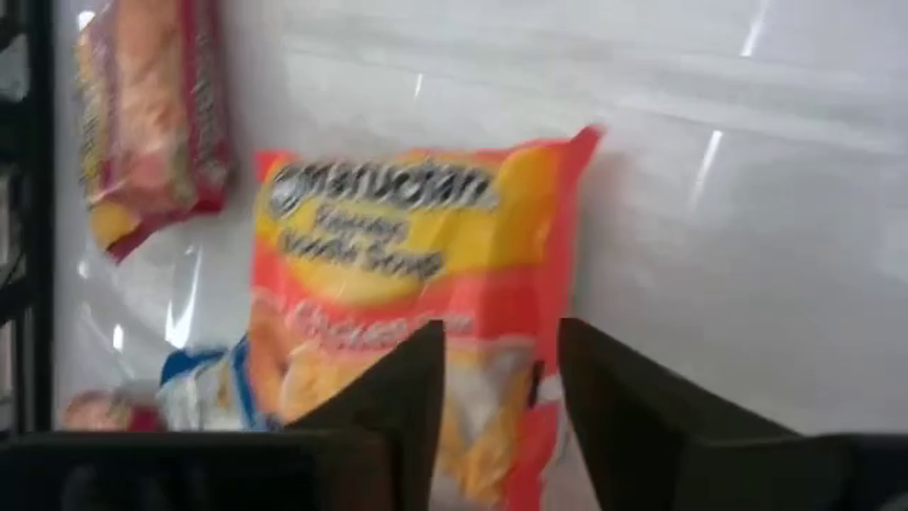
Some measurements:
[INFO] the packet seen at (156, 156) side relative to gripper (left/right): left
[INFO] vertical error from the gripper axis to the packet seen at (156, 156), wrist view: up 2.6 centimetres
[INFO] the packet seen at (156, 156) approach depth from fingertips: 11.7 centimetres
